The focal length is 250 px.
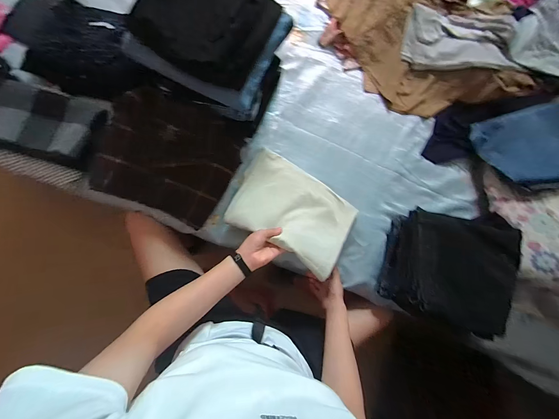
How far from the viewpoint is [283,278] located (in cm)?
103.8

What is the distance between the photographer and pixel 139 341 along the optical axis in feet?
1.176

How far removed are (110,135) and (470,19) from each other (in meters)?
1.071

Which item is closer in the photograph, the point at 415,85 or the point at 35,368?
the point at 35,368

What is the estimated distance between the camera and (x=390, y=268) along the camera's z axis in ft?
2.179

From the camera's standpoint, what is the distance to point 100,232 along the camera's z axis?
1063 millimetres

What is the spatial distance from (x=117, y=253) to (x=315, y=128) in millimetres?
974

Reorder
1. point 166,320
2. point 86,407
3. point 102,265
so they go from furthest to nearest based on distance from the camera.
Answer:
point 102,265, point 166,320, point 86,407

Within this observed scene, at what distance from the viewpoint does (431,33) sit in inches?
29.83

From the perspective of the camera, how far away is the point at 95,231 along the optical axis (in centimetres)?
105.5

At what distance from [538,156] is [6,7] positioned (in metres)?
1.331

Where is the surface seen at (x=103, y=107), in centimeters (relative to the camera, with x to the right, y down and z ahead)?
(-39.3, -22.8, 56.5)

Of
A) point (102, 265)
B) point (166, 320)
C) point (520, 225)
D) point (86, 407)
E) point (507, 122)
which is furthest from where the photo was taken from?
point (102, 265)

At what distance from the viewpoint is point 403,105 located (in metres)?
0.766

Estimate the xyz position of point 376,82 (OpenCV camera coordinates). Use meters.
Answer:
(0.300, -0.393, 0.780)

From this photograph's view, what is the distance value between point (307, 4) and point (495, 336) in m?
1.029

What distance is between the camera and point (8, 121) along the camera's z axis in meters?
0.524

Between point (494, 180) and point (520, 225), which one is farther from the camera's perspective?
point (494, 180)

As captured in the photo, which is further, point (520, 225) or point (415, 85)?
point (415, 85)

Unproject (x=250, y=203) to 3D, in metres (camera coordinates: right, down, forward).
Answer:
(-0.065, -0.013, 0.577)

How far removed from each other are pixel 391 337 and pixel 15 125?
1.192 m

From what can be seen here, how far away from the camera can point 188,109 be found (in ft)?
1.870

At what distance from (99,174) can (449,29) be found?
1.061 m
